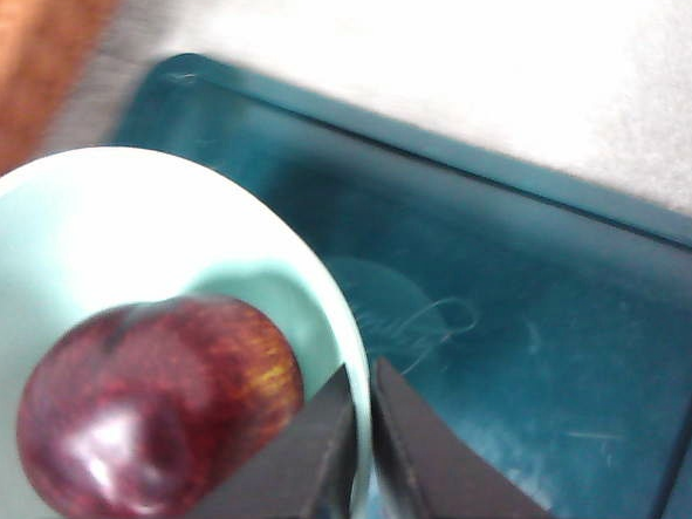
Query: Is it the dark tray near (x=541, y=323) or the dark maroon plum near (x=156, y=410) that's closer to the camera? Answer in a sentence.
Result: Of the dark tray near (x=541, y=323) and the dark maroon plum near (x=156, y=410), the lower depth value goes to the dark maroon plum.
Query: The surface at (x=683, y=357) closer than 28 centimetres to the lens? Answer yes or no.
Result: yes
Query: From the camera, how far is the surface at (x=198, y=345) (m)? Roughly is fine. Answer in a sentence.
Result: The estimated depth of the surface at (x=198, y=345) from the camera is 0.11 metres.
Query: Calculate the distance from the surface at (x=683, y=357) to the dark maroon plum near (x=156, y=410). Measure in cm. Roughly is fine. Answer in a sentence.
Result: The surface at (x=683, y=357) and the dark maroon plum near (x=156, y=410) sit about 17 centimetres from each other.
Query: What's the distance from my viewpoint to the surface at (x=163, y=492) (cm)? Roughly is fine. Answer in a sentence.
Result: Along the camera's viewing axis, the surface at (x=163, y=492) is 10 centimetres out.
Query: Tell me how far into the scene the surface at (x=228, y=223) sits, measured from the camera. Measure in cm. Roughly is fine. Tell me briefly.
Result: The surface at (x=228, y=223) sits 12 centimetres from the camera.
